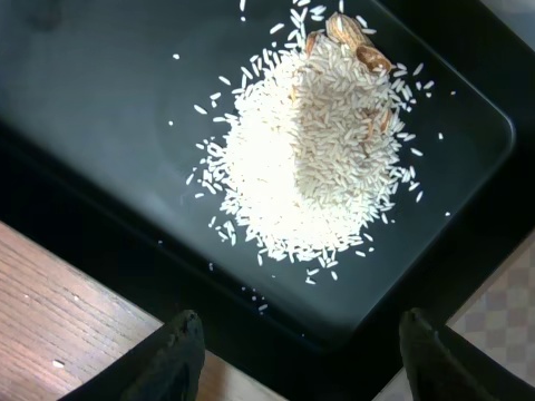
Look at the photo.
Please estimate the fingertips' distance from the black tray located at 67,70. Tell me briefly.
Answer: 171 mm away.
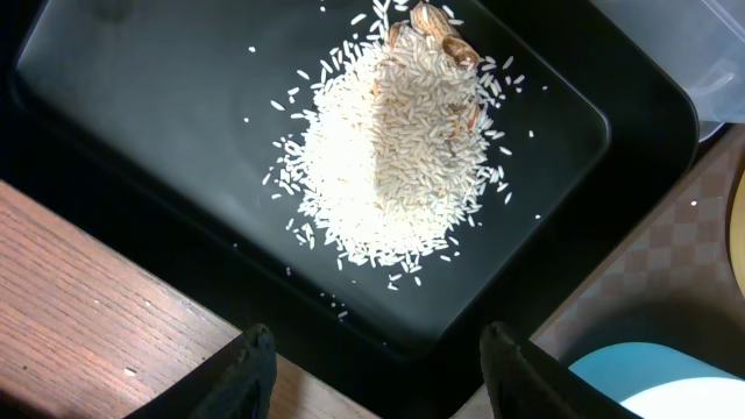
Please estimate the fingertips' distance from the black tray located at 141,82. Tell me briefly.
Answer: 166 mm away.
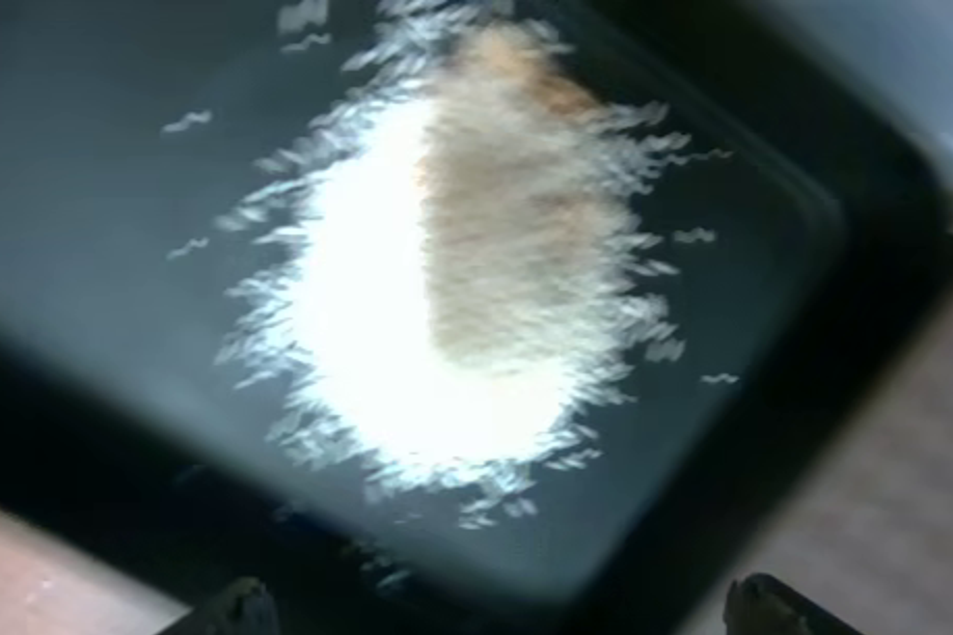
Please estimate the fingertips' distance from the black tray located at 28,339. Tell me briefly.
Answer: 162 mm away.
